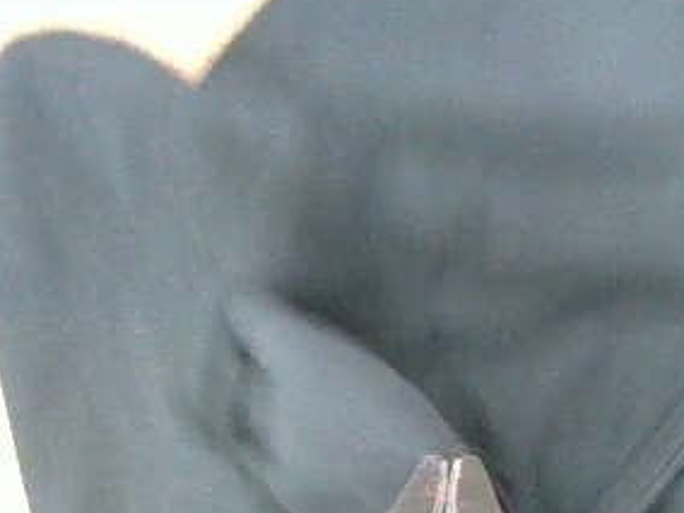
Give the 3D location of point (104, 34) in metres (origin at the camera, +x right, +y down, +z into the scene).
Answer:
(-0.098, -0.092, 0.431)

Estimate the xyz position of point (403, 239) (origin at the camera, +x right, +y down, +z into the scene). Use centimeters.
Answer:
(2.3, -0.6, 35.8)

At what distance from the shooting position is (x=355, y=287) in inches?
14.38

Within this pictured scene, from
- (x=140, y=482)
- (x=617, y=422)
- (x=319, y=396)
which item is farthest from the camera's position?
(x=140, y=482)

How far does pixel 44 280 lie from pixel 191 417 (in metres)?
0.09

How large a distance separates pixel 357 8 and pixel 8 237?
0.592 feet

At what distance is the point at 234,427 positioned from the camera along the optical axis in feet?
1.24

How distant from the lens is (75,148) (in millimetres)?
424

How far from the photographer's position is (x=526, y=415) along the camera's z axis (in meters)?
0.33

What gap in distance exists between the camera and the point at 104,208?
41.6 centimetres

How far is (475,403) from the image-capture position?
337 millimetres

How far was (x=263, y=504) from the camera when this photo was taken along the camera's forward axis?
37.0cm

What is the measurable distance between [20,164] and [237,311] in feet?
0.41

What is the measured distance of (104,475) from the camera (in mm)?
403

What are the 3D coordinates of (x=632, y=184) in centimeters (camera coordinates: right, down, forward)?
(10.0, -2.5, 32.2)

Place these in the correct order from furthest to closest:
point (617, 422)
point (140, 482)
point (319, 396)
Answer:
point (140, 482), point (319, 396), point (617, 422)

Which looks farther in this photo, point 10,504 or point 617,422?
point 10,504

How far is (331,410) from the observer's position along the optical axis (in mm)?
345

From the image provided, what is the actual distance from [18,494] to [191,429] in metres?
0.09

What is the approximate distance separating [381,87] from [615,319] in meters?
0.13

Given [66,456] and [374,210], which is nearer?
[374,210]

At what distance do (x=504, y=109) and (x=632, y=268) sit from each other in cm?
7.5

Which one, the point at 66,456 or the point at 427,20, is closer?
the point at 427,20
